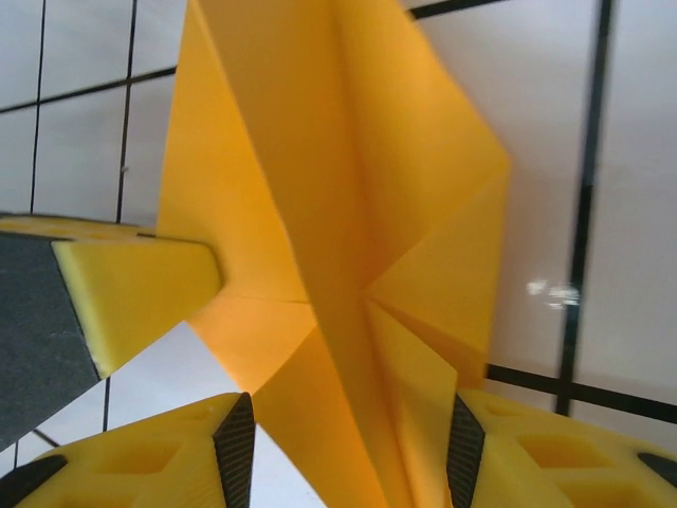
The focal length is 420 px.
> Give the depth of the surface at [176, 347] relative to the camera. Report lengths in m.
Close to 0.181 m.
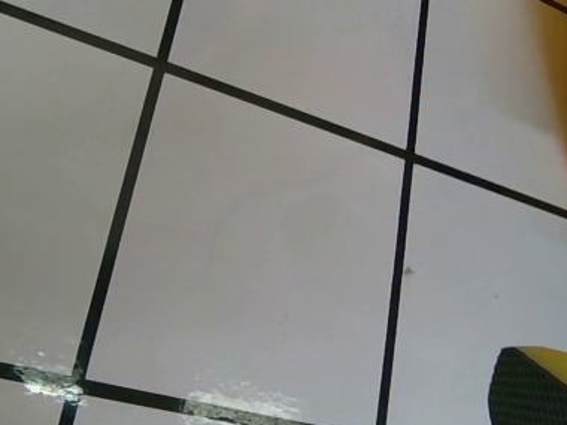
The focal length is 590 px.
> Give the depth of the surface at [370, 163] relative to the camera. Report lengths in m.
Close to 0.218 m.
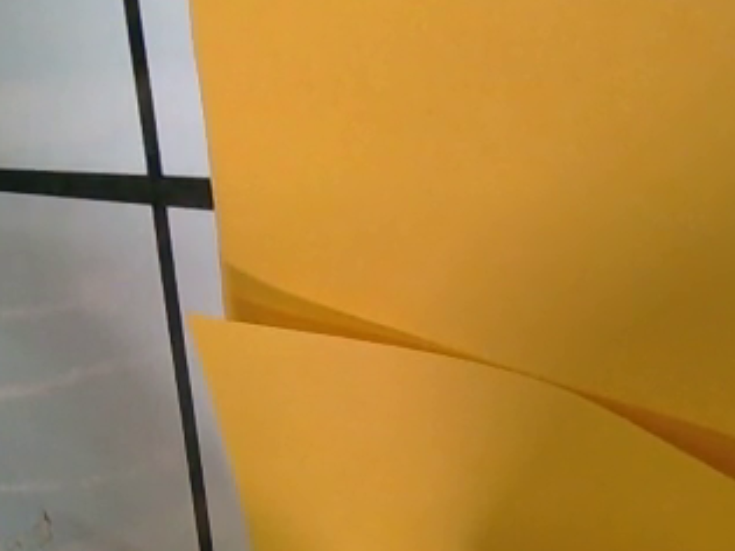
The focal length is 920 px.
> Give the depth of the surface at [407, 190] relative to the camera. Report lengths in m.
Close to 0.087 m.
